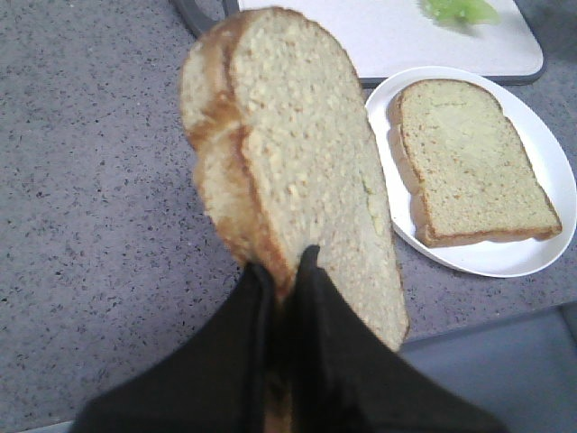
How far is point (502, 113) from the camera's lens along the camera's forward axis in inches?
14.54

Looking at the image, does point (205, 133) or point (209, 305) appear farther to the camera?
point (209, 305)

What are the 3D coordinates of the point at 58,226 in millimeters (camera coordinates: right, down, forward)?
(-137, 18, 264)

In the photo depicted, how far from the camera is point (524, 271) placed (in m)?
0.305

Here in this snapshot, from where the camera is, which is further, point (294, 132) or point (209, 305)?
point (209, 305)

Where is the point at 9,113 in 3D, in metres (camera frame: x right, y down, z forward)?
(-0.181, -0.054, 0.288)

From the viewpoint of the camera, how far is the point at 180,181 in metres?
0.296

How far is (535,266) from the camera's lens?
0.312 meters

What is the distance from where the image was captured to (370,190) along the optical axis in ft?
0.558

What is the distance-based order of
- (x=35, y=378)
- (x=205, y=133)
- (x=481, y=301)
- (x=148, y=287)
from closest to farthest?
(x=205, y=133), (x=35, y=378), (x=148, y=287), (x=481, y=301)

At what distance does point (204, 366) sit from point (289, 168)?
0.213 ft

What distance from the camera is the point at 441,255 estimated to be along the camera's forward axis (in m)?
0.312

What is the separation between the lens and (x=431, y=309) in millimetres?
298

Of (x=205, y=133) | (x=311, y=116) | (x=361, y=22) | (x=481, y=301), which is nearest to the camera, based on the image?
(x=205, y=133)

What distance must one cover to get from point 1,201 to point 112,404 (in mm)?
255

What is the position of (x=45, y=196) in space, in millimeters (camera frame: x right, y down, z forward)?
(-148, 0, 270)

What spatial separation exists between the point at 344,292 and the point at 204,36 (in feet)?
0.288

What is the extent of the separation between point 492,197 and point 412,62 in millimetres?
143

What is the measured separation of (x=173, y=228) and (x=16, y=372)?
0.359 feet

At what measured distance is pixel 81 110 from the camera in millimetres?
302

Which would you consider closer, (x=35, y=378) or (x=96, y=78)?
(x=35, y=378)

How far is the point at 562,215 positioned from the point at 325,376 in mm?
340

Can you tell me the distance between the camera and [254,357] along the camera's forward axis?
0.248ft
